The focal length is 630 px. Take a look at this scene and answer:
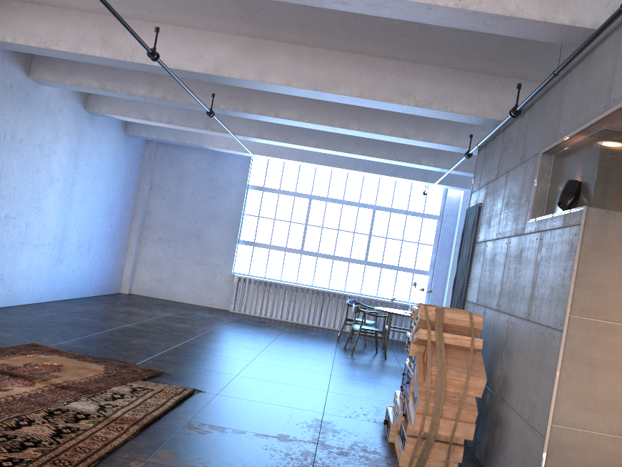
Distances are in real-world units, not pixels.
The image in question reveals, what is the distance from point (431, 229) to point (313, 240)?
2773 millimetres

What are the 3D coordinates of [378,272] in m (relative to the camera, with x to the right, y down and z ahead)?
(1.59, 0.92, 14.76)

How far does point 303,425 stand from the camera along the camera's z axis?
576cm

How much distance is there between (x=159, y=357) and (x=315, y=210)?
761cm

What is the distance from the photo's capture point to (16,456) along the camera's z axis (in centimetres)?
392

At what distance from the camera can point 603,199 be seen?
417 centimetres

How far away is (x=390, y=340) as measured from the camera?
14.2 m

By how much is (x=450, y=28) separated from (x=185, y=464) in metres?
4.64

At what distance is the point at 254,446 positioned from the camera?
4.92 metres

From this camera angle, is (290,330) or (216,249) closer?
(290,330)

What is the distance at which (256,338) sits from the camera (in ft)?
35.8

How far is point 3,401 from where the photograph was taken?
196 inches

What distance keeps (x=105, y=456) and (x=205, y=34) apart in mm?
5124

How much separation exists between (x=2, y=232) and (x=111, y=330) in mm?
2209

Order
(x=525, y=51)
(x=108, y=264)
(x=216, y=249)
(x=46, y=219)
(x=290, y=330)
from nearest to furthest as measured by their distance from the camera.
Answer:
(x=525, y=51) → (x=46, y=219) → (x=290, y=330) → (x=108, y=264) → (x=216, y=249)

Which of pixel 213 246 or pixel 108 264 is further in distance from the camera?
pixel 213 246

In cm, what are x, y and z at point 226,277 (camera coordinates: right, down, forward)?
(-199, 103, 1488)

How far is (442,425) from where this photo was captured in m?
4.76

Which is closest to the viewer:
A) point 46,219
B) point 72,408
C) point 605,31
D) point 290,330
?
point 605,31

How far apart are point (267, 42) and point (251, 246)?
7.93m

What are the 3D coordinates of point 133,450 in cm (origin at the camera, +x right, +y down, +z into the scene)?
(-124, 151, 442)

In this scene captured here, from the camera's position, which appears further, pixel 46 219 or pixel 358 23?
pixel 46 219

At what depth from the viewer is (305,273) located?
14876 mm
